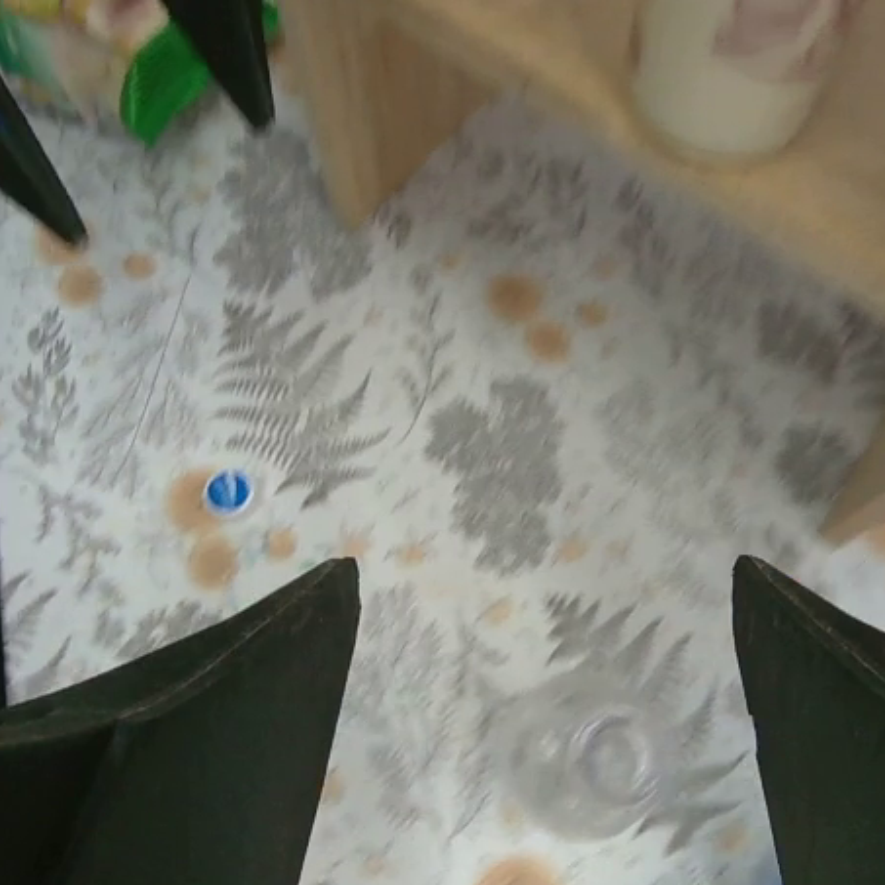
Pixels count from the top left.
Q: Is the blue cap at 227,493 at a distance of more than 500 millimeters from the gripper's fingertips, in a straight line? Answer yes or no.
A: No
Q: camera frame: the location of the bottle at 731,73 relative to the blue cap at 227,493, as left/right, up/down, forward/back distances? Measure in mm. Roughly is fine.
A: right by 252, up by 150, back by 180
